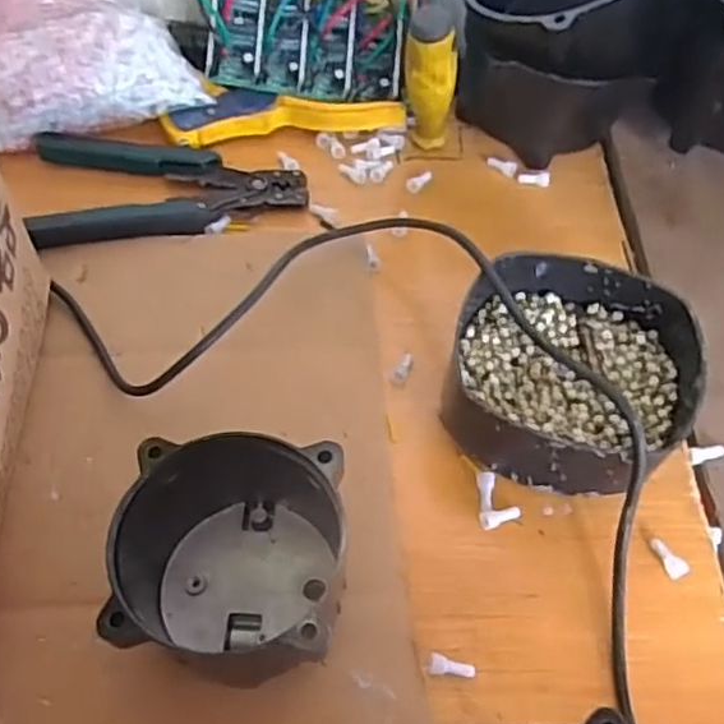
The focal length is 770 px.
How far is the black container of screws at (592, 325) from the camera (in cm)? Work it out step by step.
Endpoints: (445, 376), (705, 376)
Real size ≈ 13.5 cm
Size in pixels = 705 − 445 = 260 px
Depth = focal length × real size / size in pixels = 770 × 13.5 / 260 = 40.0 cm
